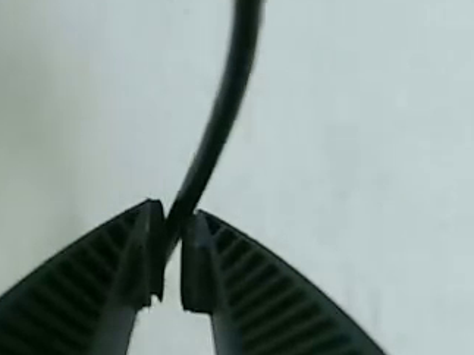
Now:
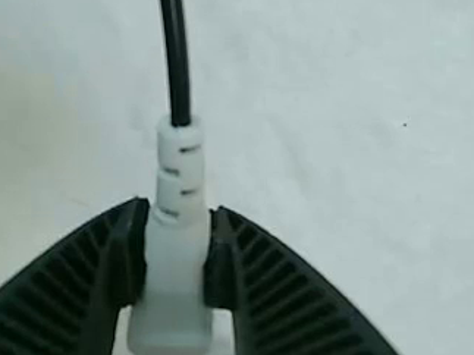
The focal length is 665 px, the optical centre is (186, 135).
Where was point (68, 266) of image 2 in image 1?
on the gripper
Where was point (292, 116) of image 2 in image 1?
[387, 282]
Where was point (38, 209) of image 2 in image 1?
hidden
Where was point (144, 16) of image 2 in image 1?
[281, 139]
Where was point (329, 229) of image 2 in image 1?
out of view
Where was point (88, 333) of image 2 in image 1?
on the gripper
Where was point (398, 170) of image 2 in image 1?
out of view
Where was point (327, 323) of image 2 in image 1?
on the gripper
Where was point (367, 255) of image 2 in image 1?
out of view
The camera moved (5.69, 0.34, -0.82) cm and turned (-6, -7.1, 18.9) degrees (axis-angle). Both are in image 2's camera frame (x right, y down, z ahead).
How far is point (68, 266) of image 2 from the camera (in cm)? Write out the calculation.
Same point in image 1: it moves with the camera, so can't triangulate
Depth by eye ≈ 11.3 cm
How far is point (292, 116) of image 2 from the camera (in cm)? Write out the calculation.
Same point in image 1: (387, 282)
Lens distortion: small
Without the rotation = (387, 282) rotated by (6, 7.1, -18.9) degrees = (504, 128)
Parallax in x = 504 - 292 = 212 px
Pixels from centre = 504 - 186 = 318 px
Depth = (focal length × move right - pixels from centre × move ahead) / parallax = (665 × 5.69 - 318 × (-0.82)) / 212 = (3783.85 - (-260.76)) / 212 = 4044.61 / 212 = 19.1 cm
